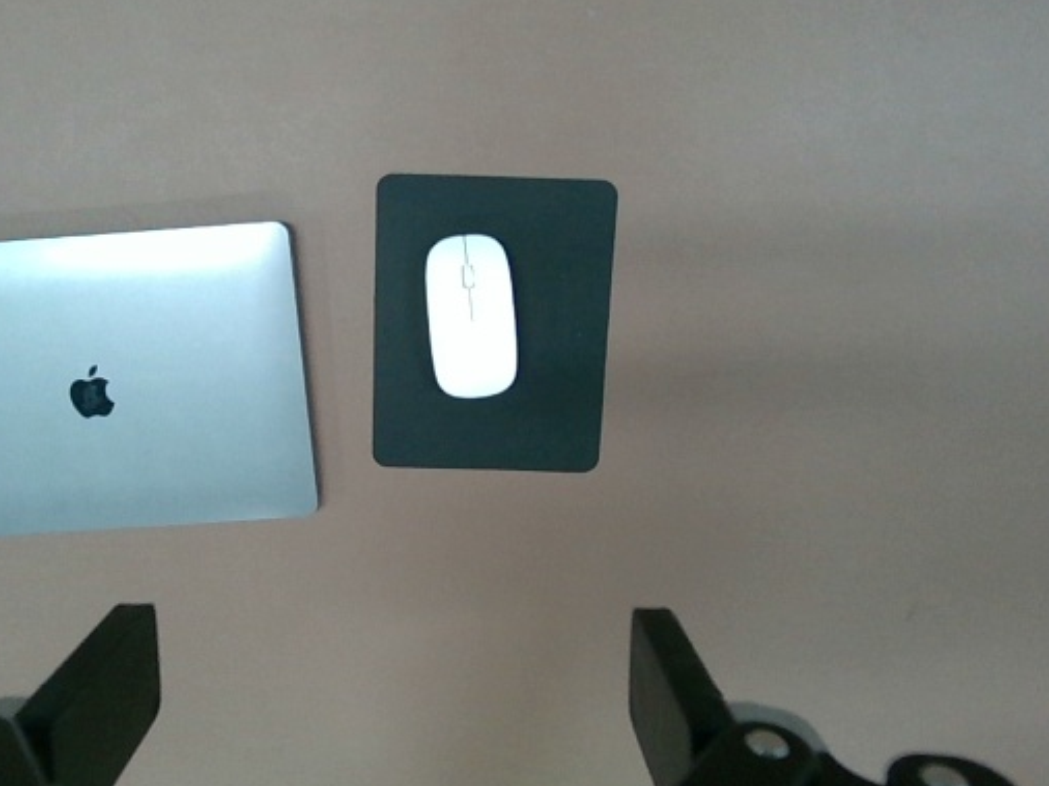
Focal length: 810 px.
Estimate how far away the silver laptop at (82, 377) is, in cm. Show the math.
True span ≈ 21.2 cm
Endpoints: (72, 236), (93, 528)
Apparent span = √((93 − 72)² + (528 − 236)²) = 293 px
Depth = focal length × true span ÷ apparent span = 810 × 21.2 ÷ 293 = 58.6 cm
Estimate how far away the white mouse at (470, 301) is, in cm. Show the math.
True span ≈ 10.9 cm
Endpoints: (466, 234), (476, 396)
Apparent span = √((476 − 466)² + (396 − 234)²) = 162 px
Depth = focal length × true span ÷ apparent span = 810 × 10.9 ÷ 162 = 54.5 cm
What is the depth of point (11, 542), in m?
0.595
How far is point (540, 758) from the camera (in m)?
0.637
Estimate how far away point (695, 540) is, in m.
0.602
